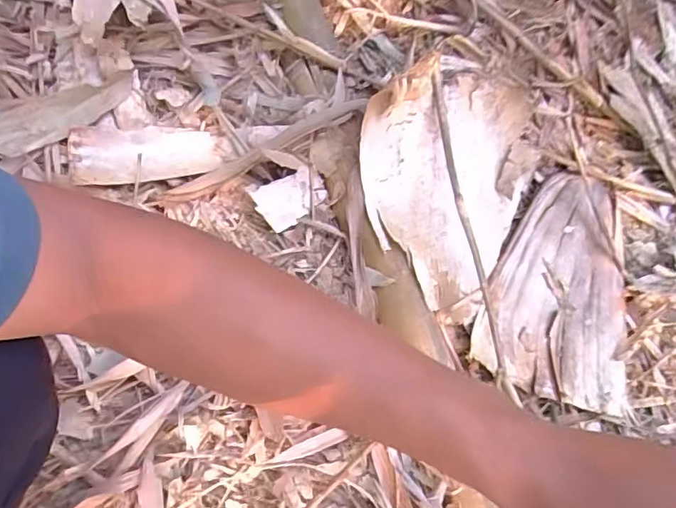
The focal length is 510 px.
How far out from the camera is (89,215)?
25.2cm

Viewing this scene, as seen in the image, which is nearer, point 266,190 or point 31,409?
point 31,409

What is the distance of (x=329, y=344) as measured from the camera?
0.255 m

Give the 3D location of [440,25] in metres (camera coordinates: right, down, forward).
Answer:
(0.167, -0.373, 0.830)

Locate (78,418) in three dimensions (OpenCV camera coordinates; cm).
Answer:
(-27.5, 17.4, 53.8)

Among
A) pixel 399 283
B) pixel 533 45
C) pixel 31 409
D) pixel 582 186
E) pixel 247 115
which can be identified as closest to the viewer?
pixel 31 409

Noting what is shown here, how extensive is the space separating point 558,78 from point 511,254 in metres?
0.340

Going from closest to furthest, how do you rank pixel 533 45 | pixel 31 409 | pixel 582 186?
pixel 31 409, pixel 582 186, pixel 533 45

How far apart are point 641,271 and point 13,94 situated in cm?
95.3

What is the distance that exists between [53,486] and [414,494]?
1.226ft

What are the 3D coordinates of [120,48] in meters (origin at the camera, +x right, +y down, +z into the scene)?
(-0.297, -0.281, 0.695)

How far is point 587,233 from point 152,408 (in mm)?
674

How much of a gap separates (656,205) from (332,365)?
2.712 ft

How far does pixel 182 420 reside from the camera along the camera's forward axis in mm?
553

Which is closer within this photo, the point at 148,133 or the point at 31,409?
the point at 31,409

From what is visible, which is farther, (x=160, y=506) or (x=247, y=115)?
(x=247, y=115)

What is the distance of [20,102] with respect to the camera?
64.9cm

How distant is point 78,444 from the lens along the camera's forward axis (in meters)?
0.533

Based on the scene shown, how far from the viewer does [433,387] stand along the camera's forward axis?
0.249 meters

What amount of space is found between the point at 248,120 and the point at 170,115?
106 mm

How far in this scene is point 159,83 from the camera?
0.725m

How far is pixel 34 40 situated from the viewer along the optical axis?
2.268 ft

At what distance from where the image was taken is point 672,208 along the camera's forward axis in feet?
2.841
